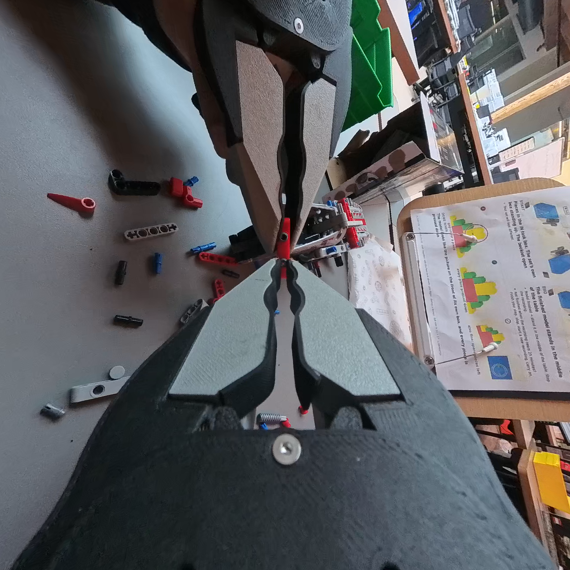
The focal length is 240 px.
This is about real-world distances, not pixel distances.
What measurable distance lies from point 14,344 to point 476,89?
5.156 metres

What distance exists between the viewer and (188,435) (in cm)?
5.2

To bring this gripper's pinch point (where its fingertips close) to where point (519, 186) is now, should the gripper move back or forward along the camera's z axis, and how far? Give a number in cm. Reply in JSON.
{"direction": "forward", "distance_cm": 21.1}

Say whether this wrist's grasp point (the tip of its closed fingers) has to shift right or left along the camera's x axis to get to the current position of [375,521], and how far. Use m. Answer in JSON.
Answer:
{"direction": "right", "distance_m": 0.016}

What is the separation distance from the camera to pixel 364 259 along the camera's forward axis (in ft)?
1.264

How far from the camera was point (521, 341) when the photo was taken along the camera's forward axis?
329mm

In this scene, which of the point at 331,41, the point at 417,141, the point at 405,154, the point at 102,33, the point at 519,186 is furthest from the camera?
the point at 519,186

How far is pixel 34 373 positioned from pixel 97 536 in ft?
0.452

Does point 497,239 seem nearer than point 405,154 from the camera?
No

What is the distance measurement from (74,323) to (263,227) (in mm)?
127

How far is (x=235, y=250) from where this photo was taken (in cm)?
20.9

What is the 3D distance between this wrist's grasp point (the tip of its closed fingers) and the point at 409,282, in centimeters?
29.7

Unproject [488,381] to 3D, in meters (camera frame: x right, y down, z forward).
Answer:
(0.281, 0.134, 0.331)

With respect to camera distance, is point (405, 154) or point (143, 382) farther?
point (405, 154)

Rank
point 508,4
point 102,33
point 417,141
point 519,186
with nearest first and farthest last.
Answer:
point 102,33 → point 417,141 → point 519,186 → point 508,4

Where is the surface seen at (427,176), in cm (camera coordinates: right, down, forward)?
(22.0, -16.8, 37.0)

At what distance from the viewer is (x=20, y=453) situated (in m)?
0.120

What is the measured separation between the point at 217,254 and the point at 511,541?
21.8 centimetres

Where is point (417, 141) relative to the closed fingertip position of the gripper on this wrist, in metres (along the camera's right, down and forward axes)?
(0.188, -0.189, 0.186)

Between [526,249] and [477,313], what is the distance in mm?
116

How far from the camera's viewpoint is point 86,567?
3.6cm

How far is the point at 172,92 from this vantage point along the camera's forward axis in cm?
21.8

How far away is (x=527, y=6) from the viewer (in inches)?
178.39

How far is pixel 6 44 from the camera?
0.145 meters

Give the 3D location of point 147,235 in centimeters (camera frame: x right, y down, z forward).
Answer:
(-10.2, -3.7, 17.8)

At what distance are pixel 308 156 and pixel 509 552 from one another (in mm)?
160

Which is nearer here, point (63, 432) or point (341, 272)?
point (63, 432)
